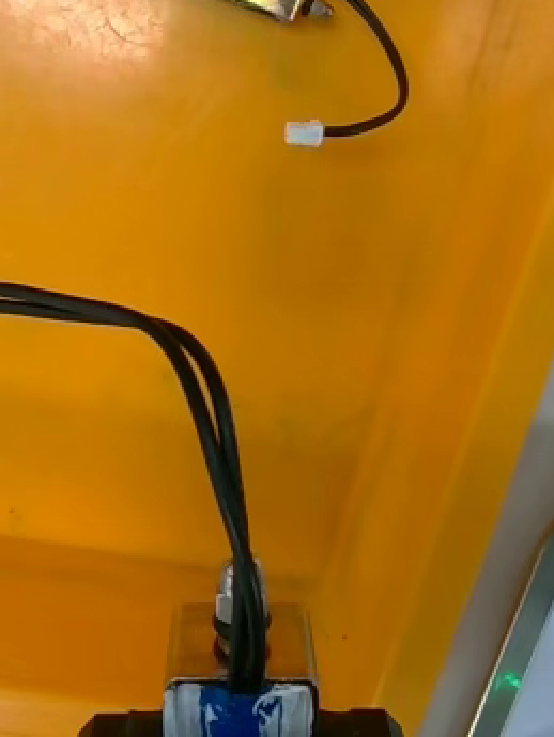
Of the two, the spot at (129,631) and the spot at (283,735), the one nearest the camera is the spot at (283,735).
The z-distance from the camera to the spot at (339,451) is 28.4 centimeters.
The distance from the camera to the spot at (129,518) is 28.6 centimeters.
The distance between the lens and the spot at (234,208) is 25.1 centimeters.
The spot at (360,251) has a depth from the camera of 25.9 centimeters.
